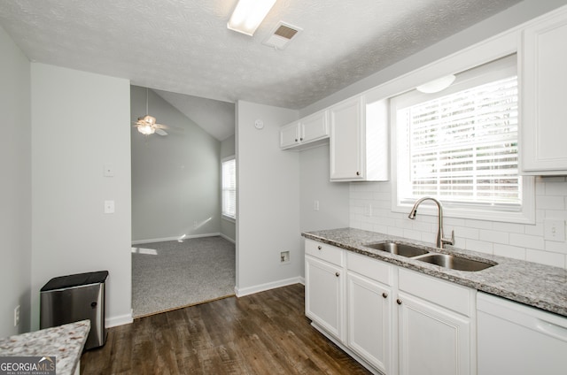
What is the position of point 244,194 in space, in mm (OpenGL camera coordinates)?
(-528, -89, -3396)

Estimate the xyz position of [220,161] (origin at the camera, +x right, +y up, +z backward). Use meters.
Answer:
(-1.86, 0.77, -7.44)

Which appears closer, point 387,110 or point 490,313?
point 490,313

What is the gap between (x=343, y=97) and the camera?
307 cm

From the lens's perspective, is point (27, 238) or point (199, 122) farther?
point (199, 122)

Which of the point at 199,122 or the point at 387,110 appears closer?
the point at 387,110

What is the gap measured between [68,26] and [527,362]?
3372 mm

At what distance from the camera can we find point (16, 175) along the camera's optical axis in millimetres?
2062

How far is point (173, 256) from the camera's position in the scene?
5.21 metres

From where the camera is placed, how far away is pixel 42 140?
7.86 feet

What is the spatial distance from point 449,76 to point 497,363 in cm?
173

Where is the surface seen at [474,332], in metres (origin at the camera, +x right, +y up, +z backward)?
(0.99, -0.75, -1.31)

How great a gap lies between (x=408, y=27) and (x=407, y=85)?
401mm

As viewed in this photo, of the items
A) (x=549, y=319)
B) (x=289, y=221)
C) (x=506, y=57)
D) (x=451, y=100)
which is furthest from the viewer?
(x=289, y=221)

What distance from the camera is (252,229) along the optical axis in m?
3.46

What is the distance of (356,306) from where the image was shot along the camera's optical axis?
203cm

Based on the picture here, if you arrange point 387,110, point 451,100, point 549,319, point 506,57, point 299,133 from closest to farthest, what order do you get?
1. point 549,319
2. point 506,57
3. point 451,100
4. point 387,110
5. point 299,133

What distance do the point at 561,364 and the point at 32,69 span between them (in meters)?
4.15

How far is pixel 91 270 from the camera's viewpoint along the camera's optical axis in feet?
8.43

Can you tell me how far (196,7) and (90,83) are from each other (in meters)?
1.68

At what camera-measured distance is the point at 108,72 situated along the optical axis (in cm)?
259

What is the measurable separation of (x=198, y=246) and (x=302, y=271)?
3295 mm

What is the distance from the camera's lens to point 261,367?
200cm
